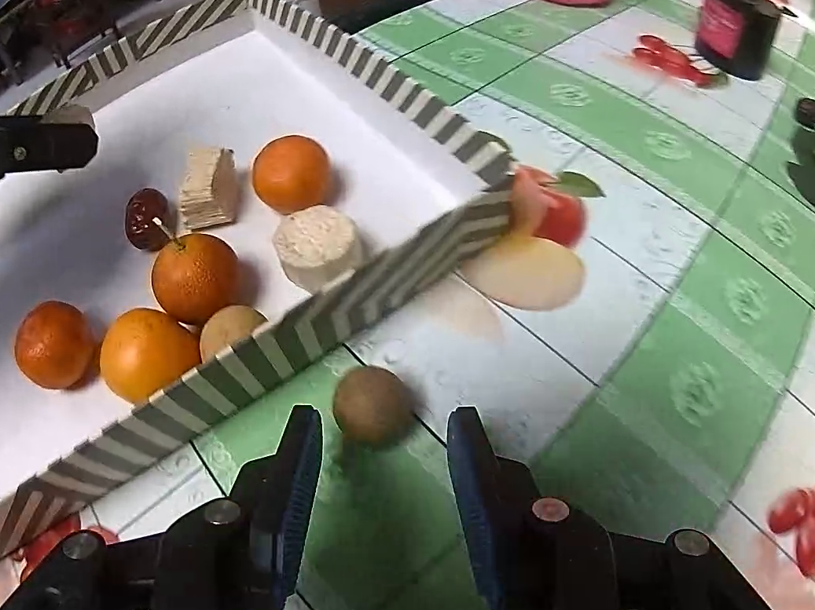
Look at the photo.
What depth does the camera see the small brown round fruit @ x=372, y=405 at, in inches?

5.1 in

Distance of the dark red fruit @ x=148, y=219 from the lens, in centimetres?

17.8 cm

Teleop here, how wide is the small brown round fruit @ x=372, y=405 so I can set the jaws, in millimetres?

22 mm

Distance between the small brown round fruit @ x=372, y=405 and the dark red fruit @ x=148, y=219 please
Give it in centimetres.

12.1 cm

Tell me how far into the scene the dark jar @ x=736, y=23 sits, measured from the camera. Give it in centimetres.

20.7 cm

